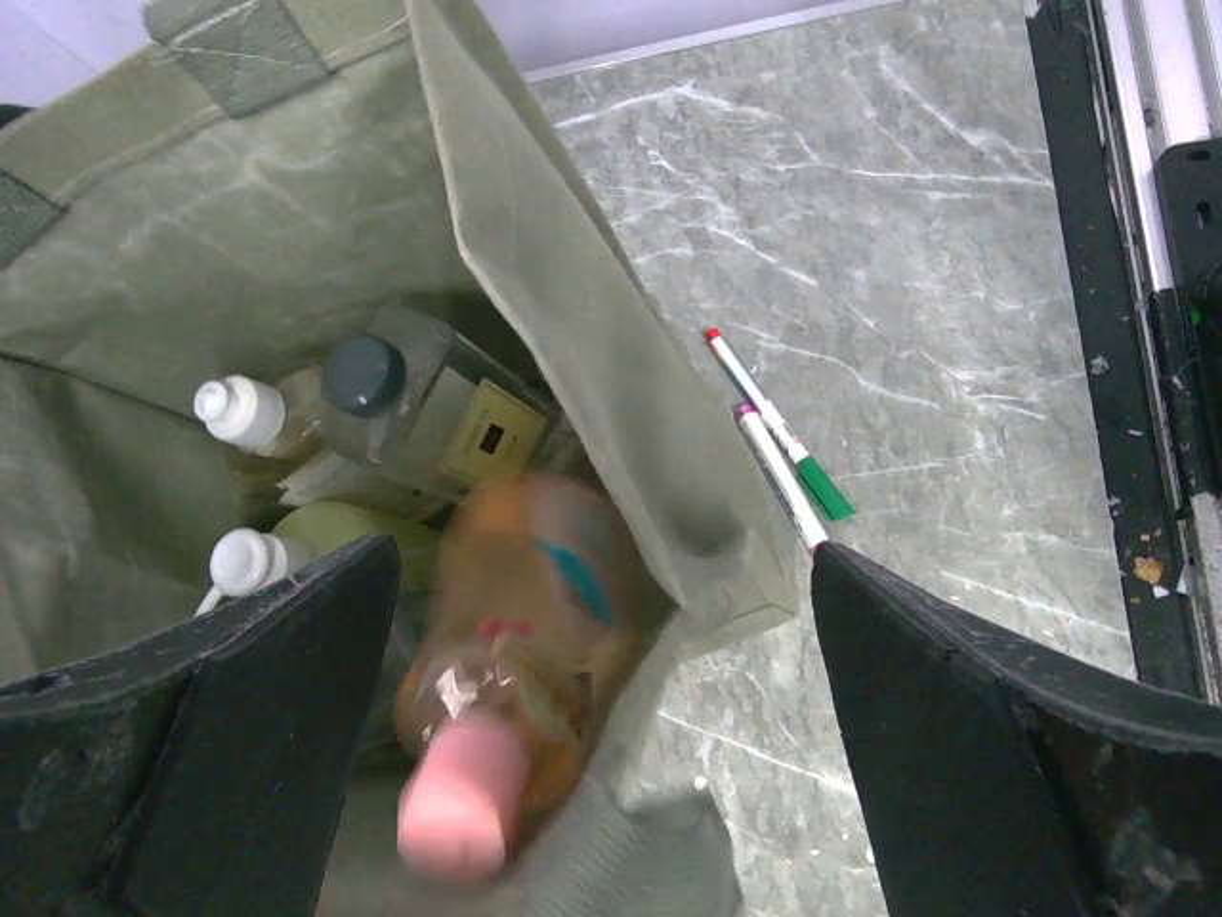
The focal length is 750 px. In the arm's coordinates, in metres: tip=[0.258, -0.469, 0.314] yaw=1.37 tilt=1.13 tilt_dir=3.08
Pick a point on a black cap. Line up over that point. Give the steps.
Black cap: pixel (363, 371)
Where the gripper would land: (768, 619)
Error right in the image ≈ -0.146 m
Error up in the image ≈ 0.097 m
Image right, in the arm's axes = (cos(yaw), sin(yaw)) = (cos(1.37), sin(1.37)) = (0.199, 0.980)
Image up, in the arm's axes = (-sin(yaw), cos(yaw)) = (-0.980, 0.199)
Move = error right × image right + error up × image up = -0.146 × (0.199, 0.980) + 0.097 × (-0.980, 0.199) = (-0.124, -0.124) m
Goal = tip + move = (0.258, -0.469) + (-0.124, -0.124) = (0.134, -0.593) m
Length of the move = √((-0.124)² + (-0.124)²) = 0.175 m
Lined up before the move (within 0.02 m)? 0.175 ≥ 0.02, so no
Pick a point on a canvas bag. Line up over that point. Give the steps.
Canvas bag: pixel (294, 167)
Where the gripper would land: (768, 619)
Error right in the image ≈ -0.142 m
Error up in the image ≈ 0.156 m
Image right, in the arm's axes = (cos(yaw), sin(yaw)) = (cos(1.37), sin(1.37)) = (0.199, 0.980)
Image up, in the arm's axes = (-sin(yaw), cos(yaw)) = (-0.980, 0.199)
Move = error right × image right + error up × image up = -0.142 × (0.199, 0.980) + 0.156 × (-0.980, 0.199) = (-0.181, -0.108) m
Goal = tip + move = (0.258, -0.469) + (-0.181, -0.108) = (0.077, -0.577) m
Length of the move = √((-0.181)² + (-0.108)²) = 0.211 m
Lined up before the move (within 0.02 m)? 0.211 ≥ 0.02, so no
